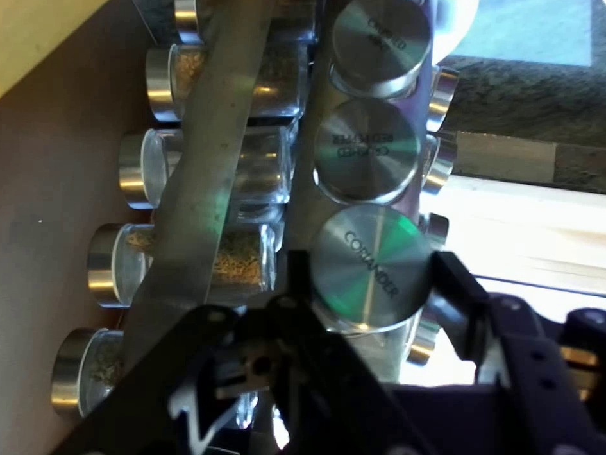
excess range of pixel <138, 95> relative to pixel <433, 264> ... 269 mm
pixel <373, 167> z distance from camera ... 168 mm
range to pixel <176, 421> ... 89 mm
